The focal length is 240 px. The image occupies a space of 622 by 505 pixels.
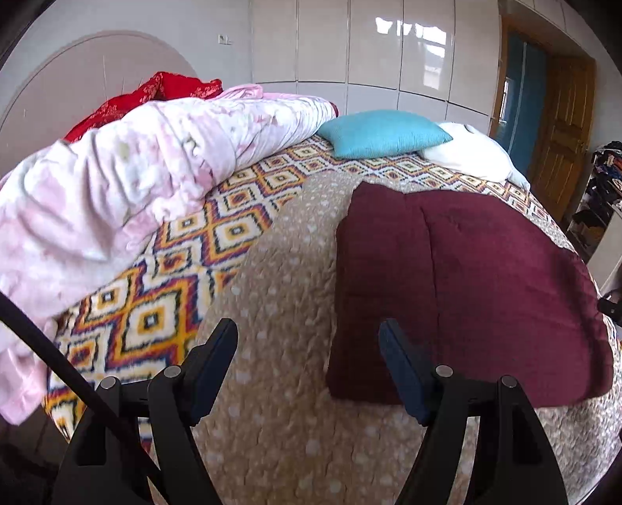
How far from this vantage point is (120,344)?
23.8 centimetres

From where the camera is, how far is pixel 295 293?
1.028 ft

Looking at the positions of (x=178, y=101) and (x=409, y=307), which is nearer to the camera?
(x=409, y=307)

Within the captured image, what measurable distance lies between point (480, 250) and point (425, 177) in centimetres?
49.2

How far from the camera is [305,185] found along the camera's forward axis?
576mm

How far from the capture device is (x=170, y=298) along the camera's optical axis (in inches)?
11.95

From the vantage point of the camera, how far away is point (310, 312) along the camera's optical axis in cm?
29.2

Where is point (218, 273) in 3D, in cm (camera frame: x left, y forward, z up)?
(13.9, 34.4, -3.2)

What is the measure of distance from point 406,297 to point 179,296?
29.3 cm

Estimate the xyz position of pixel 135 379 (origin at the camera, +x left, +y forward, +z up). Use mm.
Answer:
(214, 207, -154)

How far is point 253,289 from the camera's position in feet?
1.03

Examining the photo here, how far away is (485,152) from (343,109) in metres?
1.43

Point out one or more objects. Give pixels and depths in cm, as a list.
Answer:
- pink-white duvet (114, 192): 32.5 cm
- beige spotted bedspread (287, 279): 33.3 cm
- dark red quilted garment (468, 286): 22.3 cm
- teal cushion (386, 133): 69.2 cm

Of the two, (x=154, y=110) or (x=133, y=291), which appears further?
(x=154, y=110)

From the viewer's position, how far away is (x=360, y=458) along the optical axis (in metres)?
0.16

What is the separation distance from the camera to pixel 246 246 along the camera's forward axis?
1.314ft

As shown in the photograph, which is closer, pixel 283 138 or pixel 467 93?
pixel 283 138

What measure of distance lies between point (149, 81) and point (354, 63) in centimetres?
151.9
